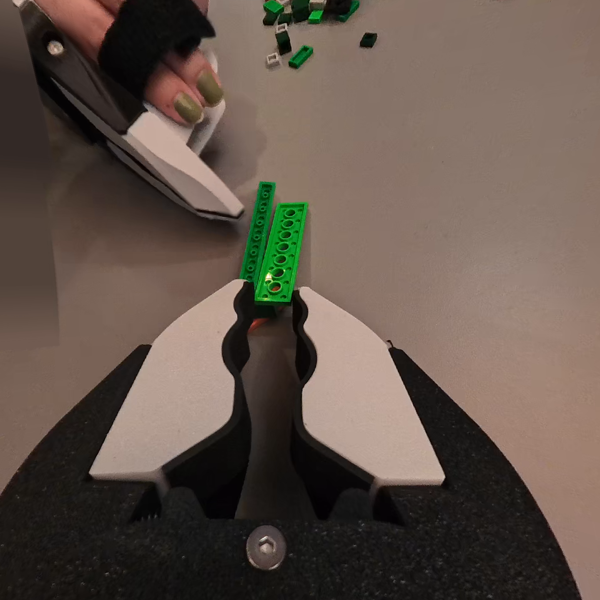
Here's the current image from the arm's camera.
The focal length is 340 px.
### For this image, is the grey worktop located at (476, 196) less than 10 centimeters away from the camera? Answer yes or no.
No

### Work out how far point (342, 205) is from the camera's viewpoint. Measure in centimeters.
17.6 centimeters

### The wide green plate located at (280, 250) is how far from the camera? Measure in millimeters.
156 millimeters

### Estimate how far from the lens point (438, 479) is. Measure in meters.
0.064 meters

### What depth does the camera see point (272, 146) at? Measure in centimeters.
20.0 centimeters

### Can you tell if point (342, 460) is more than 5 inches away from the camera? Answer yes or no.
No

